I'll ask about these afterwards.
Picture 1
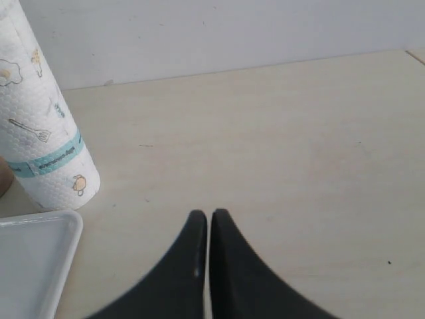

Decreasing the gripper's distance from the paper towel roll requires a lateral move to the left.
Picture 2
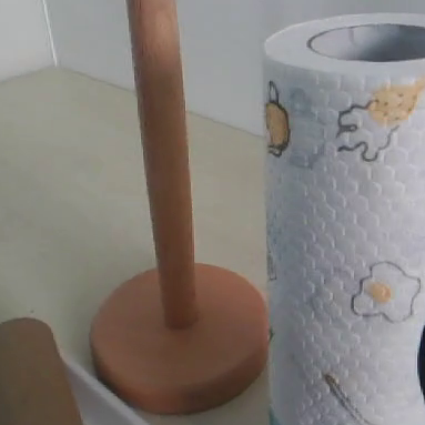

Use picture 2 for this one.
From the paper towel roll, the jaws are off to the left as seen in the photo.
